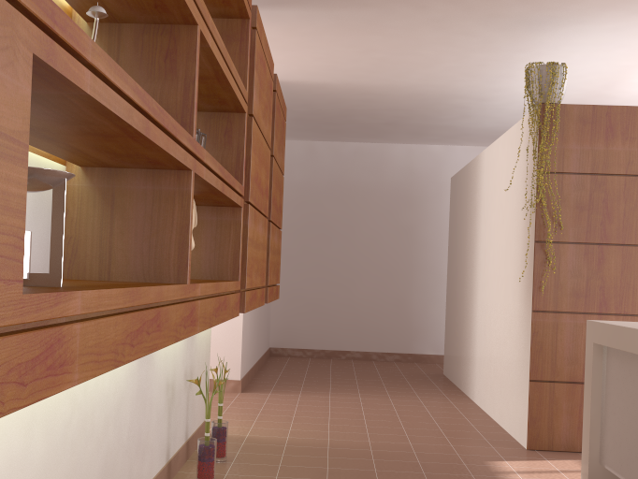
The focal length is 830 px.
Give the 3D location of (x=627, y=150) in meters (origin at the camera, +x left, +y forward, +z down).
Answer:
(-1.77, 4.83, -0.51)

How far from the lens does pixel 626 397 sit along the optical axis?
11.5ft

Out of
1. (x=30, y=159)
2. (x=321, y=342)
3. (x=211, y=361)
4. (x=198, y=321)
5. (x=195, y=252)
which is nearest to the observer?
(x=30, y=159)

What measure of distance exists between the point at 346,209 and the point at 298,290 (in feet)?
3.56

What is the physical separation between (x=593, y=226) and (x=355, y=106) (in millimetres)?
3224

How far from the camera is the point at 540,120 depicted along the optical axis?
4.84 metres

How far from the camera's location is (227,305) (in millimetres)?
2664

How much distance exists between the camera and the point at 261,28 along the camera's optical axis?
344 cm

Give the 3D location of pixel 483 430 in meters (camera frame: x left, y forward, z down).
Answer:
(-1.05, 5.33, 1.23)

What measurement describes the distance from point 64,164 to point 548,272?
137 inches

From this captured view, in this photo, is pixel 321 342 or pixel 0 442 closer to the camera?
pixel 0 442

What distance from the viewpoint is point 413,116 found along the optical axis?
796cm

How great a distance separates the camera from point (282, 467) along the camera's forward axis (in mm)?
4070

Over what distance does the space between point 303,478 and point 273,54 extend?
3167 mm

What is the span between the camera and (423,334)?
950 centimetres

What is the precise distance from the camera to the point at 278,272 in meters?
5.02

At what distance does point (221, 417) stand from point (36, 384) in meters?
3.28

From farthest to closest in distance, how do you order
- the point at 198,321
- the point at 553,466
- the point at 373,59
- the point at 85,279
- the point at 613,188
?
1. the point at 373,59
2. the point at 613,188
3. the point at 553,466
4. the point at 198,321
5. the point at 85,279

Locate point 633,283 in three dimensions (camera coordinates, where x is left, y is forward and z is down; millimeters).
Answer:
(-1799, 4800, 256)

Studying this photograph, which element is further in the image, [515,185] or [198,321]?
[515,185]

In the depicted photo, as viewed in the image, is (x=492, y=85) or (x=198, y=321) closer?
(x=198, y=321)

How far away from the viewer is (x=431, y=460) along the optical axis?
4.38 m

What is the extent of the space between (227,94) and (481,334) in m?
4.19
